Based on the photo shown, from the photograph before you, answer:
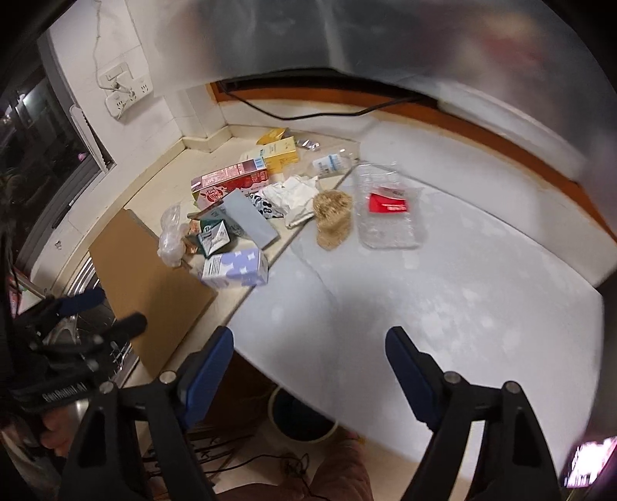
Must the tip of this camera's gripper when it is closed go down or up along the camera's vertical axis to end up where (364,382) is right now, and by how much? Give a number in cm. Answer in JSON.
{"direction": "down", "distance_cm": 9.3}

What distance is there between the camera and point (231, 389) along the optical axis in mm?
451

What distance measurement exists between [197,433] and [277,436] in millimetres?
544

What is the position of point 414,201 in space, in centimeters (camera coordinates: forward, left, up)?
(35.3, -17.3, 10.4)

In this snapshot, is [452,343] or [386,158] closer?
[452,343]

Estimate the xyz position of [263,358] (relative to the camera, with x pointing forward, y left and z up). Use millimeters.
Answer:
(263, 55, -112)

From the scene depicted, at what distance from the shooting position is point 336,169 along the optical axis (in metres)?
0.380

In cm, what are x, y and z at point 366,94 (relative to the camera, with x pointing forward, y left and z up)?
(29.3, -8.9, 26.7)

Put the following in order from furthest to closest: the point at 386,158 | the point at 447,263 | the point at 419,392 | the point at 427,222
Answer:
the point at 386,158
the point at 427,222
the point at 447,263
the point at 419,392

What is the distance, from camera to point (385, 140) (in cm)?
35.3

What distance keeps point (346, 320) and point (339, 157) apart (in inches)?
10.24

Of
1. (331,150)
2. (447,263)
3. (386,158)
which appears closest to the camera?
(447,263)

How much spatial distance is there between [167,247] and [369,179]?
1.165 ft

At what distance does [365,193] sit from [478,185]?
7.82 inches

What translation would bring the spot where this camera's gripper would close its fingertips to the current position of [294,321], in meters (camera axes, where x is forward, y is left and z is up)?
(0.153, 0.020, -0.034)

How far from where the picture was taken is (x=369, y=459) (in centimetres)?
68.8

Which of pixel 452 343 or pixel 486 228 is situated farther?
pixel 486 228

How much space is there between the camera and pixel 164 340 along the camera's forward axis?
0.278 m

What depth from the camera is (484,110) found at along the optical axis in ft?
0.573

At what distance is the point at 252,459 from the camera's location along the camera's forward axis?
73.8 centimetres

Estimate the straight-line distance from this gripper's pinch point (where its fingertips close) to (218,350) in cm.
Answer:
5.8

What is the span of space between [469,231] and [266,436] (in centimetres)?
101.8

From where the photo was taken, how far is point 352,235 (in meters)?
0.335

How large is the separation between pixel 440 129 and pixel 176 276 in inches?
18.45

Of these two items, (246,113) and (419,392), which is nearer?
(419,392)

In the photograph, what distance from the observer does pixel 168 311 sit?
30.3 cm

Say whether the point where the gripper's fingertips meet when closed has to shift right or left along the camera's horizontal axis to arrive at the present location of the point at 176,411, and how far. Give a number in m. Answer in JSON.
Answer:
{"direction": "left", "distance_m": 0.043}
